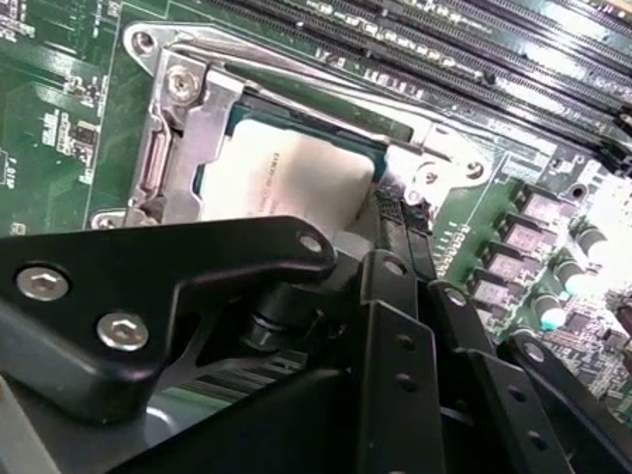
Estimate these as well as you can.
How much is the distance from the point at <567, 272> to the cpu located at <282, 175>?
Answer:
9.1 centimeters
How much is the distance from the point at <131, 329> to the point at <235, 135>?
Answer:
8.4 centimeters
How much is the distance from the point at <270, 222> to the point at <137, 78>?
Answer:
6.4 centimeters
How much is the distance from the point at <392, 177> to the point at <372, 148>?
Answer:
1.0 centimeters
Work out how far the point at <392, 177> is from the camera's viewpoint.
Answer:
15.4 centimeters
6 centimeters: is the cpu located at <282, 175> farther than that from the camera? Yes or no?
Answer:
yes
